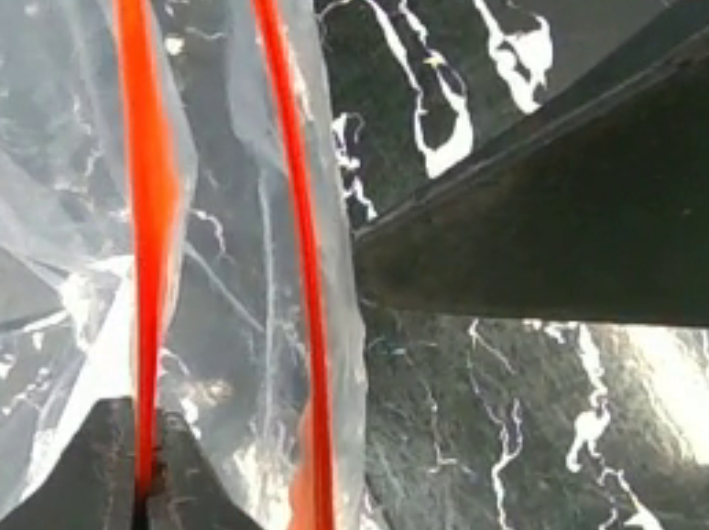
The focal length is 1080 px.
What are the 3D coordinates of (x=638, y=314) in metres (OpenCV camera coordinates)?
(0.038, 0.007, 0.156)

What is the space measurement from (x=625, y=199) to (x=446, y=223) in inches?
0.89

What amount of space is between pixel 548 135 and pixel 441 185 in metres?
0.02

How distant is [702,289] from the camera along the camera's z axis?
0.493 ft

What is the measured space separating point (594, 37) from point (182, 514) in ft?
1.06

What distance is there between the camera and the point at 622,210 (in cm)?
14.2

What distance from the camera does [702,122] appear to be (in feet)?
0.43

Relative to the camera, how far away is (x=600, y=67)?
13.8 centimetres

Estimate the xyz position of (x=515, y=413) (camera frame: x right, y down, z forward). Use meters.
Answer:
(0.052, 0.049, 0.369)

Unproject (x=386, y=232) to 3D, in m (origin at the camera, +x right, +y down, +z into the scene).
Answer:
(0.004, -0.005, 0.153)

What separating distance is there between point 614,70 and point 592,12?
0.889ft

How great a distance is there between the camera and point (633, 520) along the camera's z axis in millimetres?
373

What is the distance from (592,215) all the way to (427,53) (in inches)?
9.64

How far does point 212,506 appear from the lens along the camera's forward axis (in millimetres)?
106

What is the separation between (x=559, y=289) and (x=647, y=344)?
0.783ft

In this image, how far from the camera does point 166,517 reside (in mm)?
103

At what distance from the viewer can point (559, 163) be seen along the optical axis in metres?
0.14

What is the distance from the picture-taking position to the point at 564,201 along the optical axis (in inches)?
5.61
